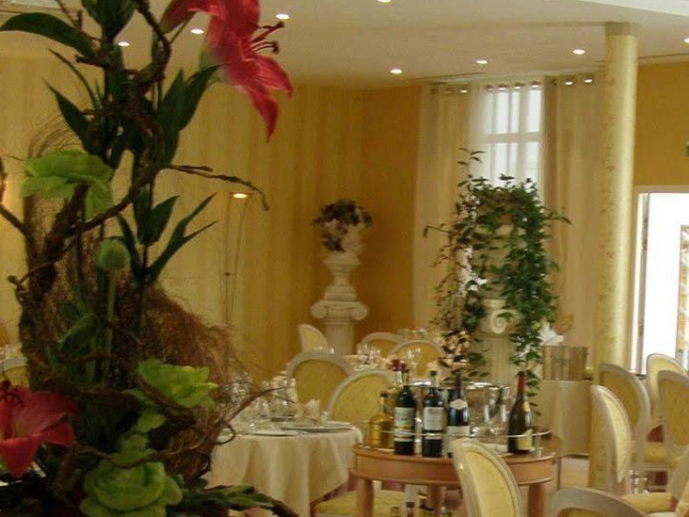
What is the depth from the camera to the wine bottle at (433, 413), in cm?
654.7
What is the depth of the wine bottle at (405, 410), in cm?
660.9
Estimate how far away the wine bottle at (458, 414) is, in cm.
673.0
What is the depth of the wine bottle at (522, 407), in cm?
684.4
